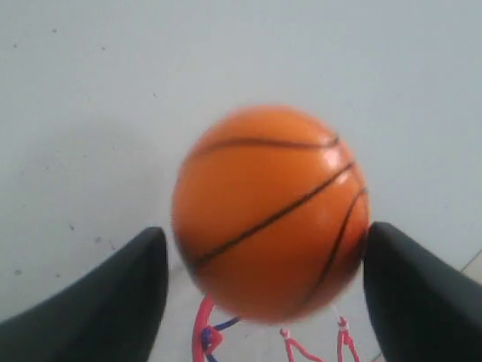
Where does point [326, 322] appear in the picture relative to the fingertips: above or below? Below
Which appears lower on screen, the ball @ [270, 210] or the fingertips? The fingertips
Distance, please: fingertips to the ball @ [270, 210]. Around 20 millimeters
